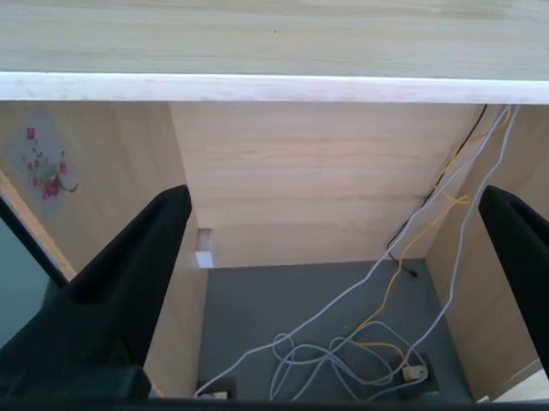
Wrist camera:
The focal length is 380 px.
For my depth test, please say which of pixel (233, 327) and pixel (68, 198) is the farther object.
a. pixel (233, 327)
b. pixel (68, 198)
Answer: a
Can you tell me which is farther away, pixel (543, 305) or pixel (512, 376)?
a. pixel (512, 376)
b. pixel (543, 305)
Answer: a
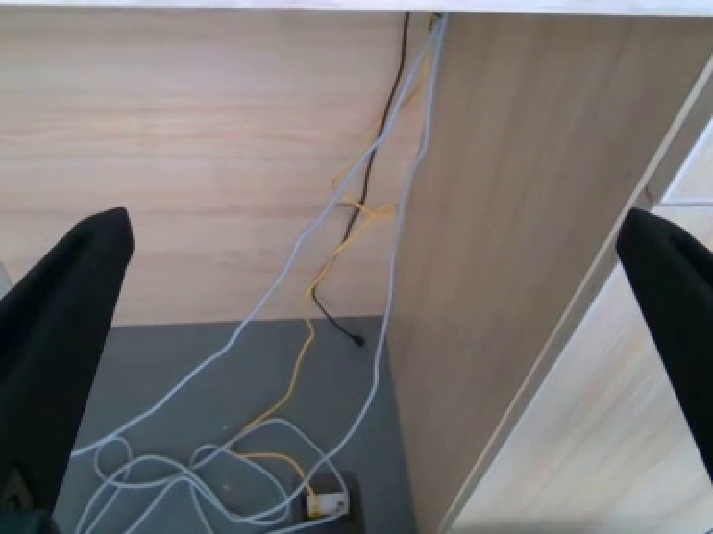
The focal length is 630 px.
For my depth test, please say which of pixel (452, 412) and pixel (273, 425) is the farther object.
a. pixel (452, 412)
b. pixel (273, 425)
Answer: b
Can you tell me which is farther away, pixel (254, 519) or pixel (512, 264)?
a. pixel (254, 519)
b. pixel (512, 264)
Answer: a
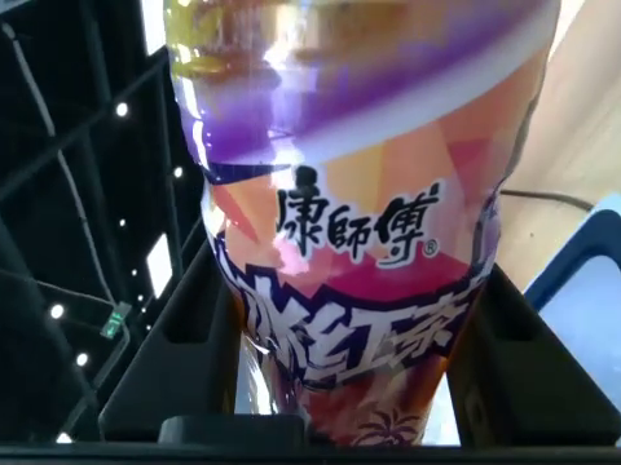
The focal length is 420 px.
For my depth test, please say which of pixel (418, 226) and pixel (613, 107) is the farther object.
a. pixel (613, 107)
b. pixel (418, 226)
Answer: a
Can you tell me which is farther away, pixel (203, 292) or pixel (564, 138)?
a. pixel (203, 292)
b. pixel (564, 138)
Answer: b
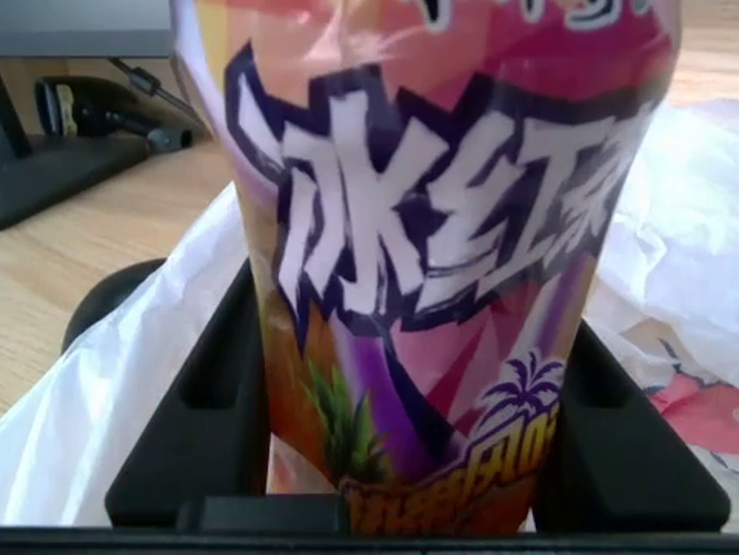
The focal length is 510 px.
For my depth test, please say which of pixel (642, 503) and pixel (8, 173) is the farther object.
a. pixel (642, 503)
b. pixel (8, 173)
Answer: b
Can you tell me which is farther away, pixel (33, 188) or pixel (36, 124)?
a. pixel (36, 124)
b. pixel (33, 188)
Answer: a
